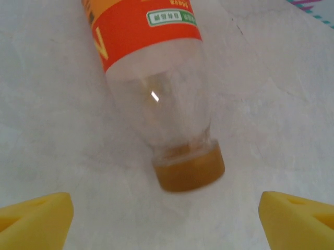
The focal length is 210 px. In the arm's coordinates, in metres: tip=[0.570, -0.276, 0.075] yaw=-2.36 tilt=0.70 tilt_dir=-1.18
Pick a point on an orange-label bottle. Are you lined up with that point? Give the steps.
Orange-label bottle: pixel (157, 78)
Spot straight below the gripper: (144, 191)
Offset right in the picture ≈ -0.004 m
Offset up in the picture ≈ 0.060 m
Picture right, in the arm's axes = (cos(yaw), sin(yaw)) = (cos(-2.36), sin(-2.36)) = (-0.710, -0.704)
Picture up, in the arm's axes = (-sin(yaw), cos(yaw)) = (0.704, -0.710)
Move = offset right * picture right + offset up * picture up = -0.004 * (-0.710, -0.704) + 0.060 * (0.704, -0.710) = (0.045, -0.040) m
Goal = tip + move = (0.570, -0.276) + (0.045, -0.040) = (0.615, -0.316) m
Distance to move = sqrt(0.045^2 + (-0.040)^2) = 0.060 m
Lined up (within 0.02 m)? 0.060 >= 0.02, so no
